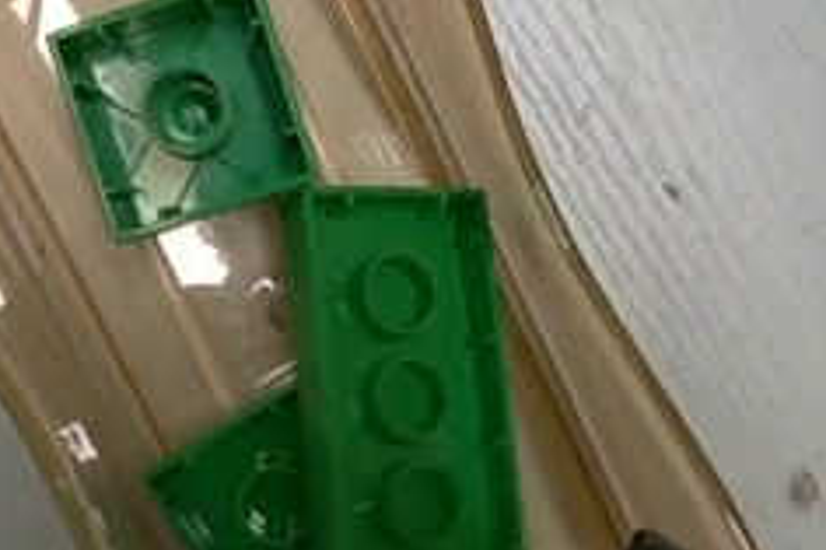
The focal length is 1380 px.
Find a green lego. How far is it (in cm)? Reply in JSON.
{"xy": [173, 82], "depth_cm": 20.3}
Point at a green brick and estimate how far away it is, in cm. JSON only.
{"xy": [390, 267], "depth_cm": 20.9}
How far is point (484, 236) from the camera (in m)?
0.209
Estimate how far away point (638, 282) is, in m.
0.228
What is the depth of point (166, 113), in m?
0.204
